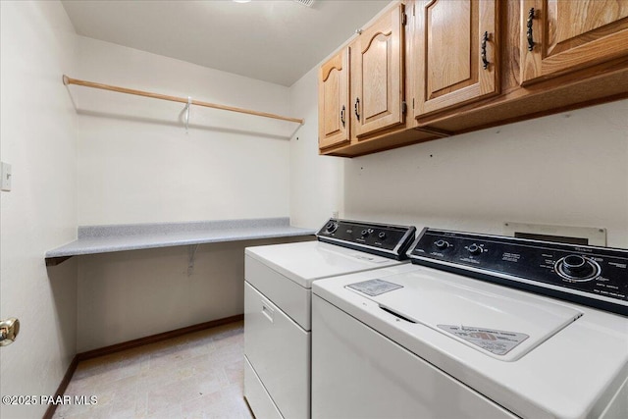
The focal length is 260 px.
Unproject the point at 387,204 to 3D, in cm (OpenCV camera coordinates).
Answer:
(48, -3, 172)

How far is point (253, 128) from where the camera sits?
8.82ft

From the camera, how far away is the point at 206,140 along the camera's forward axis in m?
2.46

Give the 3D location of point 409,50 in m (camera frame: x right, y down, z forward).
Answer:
(0.44, -0.72, 1.18)

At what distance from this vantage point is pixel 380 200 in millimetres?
1765

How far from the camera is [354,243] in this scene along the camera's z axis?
156 cm

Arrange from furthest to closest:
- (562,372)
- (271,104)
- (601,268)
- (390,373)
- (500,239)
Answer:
(271,104), (500,239), (601,268), (390,373), (562,372)

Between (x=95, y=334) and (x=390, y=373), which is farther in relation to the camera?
(x=95, y=334)

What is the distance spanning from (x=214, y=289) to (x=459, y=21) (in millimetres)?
2619

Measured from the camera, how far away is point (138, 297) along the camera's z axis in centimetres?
220

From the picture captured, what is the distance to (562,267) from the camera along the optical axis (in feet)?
2.59

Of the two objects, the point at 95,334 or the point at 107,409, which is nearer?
the point at 107,409

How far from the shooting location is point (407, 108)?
1.20 meters

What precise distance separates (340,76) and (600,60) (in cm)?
118

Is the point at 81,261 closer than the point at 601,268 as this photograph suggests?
No

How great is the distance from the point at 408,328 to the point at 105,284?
7.96 feet

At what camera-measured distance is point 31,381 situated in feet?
3.98

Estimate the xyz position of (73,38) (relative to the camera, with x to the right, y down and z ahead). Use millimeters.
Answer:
(-1753, -1242, 1883)

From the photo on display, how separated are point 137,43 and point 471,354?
9.34 feet

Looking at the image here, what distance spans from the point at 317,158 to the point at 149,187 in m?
1.48

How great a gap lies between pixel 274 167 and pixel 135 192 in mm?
1286

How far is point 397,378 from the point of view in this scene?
60 cm

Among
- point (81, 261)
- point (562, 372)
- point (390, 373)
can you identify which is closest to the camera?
point (562, 372)
